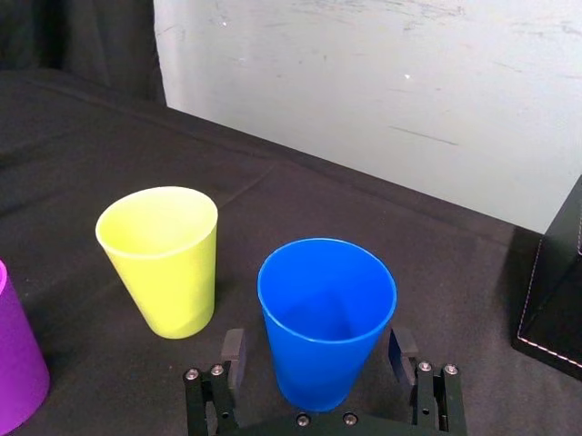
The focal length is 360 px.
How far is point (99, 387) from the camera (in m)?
0.203
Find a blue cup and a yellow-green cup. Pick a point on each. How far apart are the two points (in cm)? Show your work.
Blue cup: at (328, 313), depth ≈ 21.2 cm
Yellow-green cup: at (162, 259), depth ≈ 17.4 cm
Offset across the image ≈ 9.2 cm
Depth offset = 21.2 - 17.4 = 3.8 cm
Straight-line distance = √(offset across the image² + depth offset²) = √(9.2² + 3.8²) = 10.0 cm
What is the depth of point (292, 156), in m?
0.432
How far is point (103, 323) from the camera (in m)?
0.236
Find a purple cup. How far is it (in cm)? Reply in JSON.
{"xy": [14, 372], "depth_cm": 16.9}
